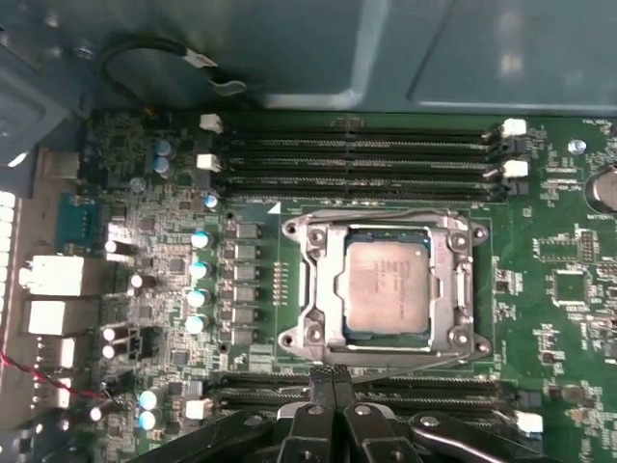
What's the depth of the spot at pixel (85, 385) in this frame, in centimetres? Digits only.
18.4

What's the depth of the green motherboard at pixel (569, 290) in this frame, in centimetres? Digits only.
18.8

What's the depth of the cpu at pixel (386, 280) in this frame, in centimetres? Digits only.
18.3

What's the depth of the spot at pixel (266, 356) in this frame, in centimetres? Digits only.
18.8

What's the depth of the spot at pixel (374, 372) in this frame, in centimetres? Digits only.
18.3

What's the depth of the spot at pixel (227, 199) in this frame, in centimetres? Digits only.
19.7

